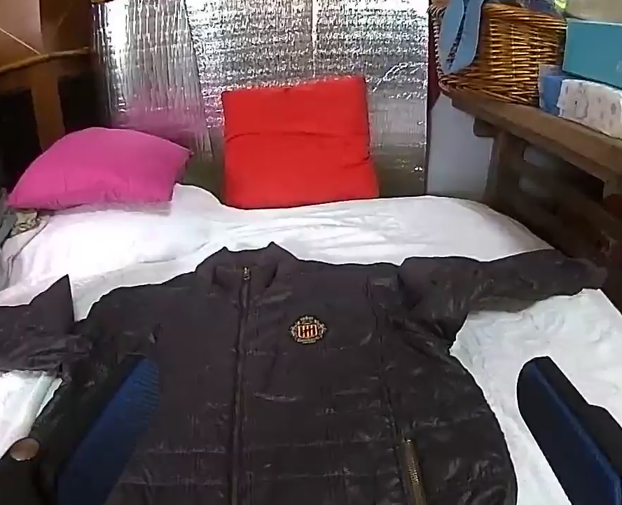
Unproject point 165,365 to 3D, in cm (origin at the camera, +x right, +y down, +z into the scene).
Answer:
(-18.3, 14.3, 50.9)

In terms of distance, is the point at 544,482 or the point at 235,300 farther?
the point at 235,300

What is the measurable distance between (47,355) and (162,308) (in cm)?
19.4

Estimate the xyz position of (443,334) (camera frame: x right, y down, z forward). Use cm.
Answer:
(15.7, 10.0, 49.3)

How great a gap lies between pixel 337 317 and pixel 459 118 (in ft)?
3.036

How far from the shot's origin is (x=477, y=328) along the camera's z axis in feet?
1.852

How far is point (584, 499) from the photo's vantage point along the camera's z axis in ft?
0.222

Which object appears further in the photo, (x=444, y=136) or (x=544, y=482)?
(x=444, y=136)

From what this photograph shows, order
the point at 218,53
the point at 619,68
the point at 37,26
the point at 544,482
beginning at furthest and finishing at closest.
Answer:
1. the point at 218,53
2. the point at 37,26
3. the point at 619,68
4. the point at 544,482

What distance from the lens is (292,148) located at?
1.093 meters

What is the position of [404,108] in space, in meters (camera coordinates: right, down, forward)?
(0.274, -0.422, 1.198)

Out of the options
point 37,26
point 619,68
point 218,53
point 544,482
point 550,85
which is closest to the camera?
point 544,482

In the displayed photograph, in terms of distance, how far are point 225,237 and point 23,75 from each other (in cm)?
73.8

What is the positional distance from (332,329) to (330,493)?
0.782 ft

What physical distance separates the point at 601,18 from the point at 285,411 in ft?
2.708

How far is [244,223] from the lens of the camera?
3.002 feet

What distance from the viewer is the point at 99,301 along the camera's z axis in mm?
609

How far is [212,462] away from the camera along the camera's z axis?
1.242 ft

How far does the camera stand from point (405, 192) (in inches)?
52.58

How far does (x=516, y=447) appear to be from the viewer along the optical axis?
37.5 cm

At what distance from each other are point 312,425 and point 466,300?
0.225m

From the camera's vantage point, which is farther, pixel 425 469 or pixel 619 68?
pixel 619 68

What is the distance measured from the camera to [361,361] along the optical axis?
1.615 ft
